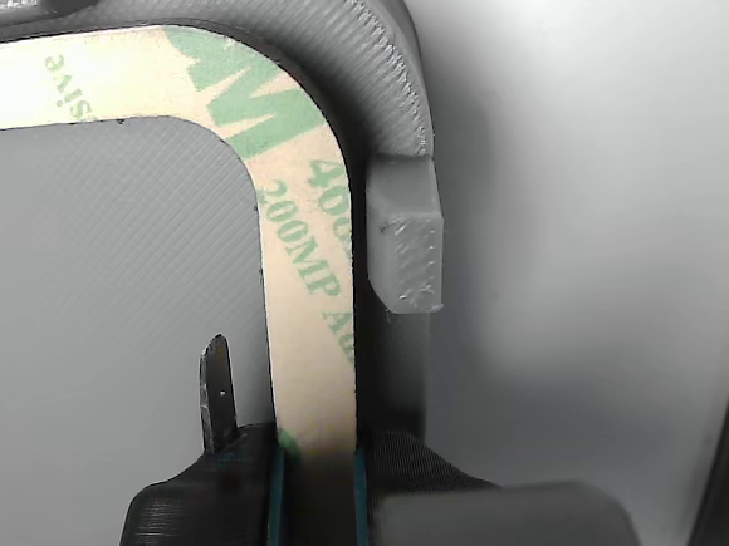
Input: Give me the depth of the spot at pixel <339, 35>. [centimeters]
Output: Somewhere near 10.6 centimeters.
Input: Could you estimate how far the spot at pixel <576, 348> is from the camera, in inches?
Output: Somewhere near 7.3 inches.
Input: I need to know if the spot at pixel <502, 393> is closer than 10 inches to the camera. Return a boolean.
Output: True
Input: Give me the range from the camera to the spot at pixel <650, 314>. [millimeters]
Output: Roughly 181 millimeters from the viewpoint.
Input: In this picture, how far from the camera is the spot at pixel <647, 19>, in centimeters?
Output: Roughly 15.2 centimeters.
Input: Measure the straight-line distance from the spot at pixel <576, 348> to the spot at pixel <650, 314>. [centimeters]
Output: Estimated: 1.8 centimeters.
